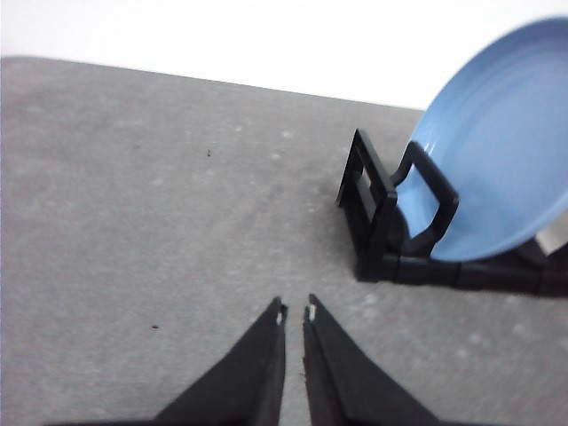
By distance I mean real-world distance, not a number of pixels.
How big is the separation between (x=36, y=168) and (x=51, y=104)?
0.552ft

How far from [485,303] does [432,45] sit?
512 millimetres

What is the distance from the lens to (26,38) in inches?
25.35

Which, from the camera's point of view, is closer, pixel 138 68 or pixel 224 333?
pixel 224 333

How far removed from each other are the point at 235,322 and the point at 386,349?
3.93 inches

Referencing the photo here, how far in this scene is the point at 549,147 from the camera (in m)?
0.28

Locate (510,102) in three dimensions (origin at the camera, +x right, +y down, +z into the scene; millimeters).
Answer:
(182, -93, 344)

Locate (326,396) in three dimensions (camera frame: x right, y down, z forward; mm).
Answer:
(6, 37, 82)

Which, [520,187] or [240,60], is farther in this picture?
[240,60]

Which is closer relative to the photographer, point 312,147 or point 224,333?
point 224,333

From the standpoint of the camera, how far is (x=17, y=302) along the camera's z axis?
246 mm

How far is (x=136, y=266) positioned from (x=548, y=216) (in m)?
0.27

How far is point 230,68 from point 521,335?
1.914 ft

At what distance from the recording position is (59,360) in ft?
0.72

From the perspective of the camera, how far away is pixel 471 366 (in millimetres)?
264

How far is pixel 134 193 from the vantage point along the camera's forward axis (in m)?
0.36

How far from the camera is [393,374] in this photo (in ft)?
0.81

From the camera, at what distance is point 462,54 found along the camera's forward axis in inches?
27.32

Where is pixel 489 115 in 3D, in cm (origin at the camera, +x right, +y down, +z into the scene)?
(17.3, -8.6, 36.2)

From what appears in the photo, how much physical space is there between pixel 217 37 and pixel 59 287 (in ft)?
1.70

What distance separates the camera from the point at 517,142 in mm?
317

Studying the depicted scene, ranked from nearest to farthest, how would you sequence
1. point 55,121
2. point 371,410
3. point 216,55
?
point 371,410
point 55,121
point 216,55

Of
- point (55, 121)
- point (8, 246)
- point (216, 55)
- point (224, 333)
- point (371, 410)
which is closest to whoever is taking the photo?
point (371, 410)
